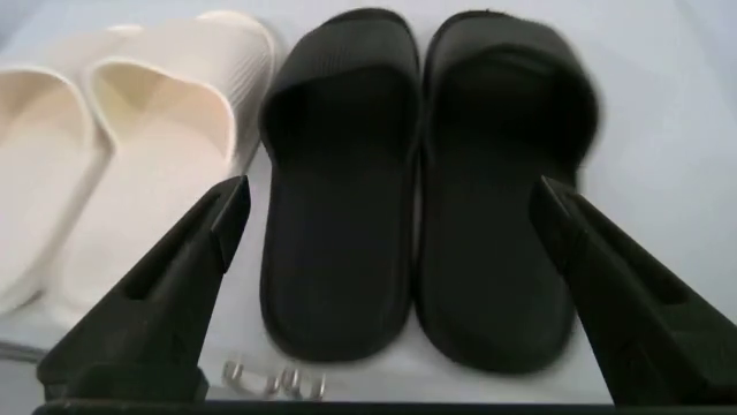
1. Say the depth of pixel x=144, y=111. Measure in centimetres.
I'd estimate 31.6 cm.
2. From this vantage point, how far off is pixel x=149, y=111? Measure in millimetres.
I'd estimate 316 mm.
